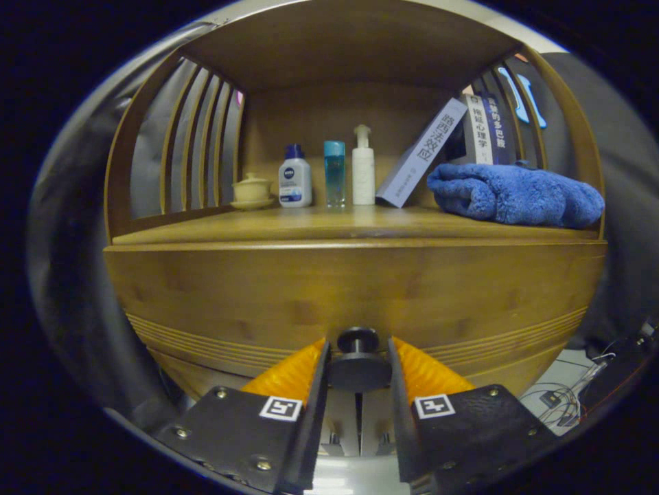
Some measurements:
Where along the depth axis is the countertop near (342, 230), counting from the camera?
Roughly 13.4 centimeters.
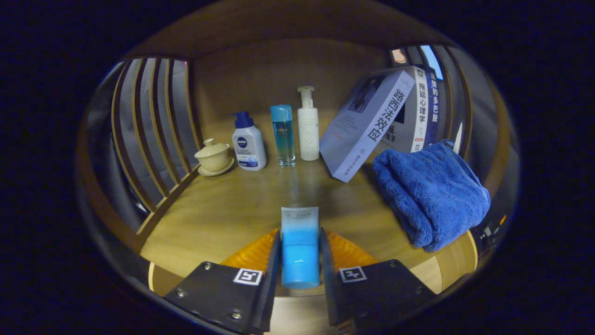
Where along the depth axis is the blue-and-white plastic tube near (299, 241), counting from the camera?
Roughly 12.4 centimeters.
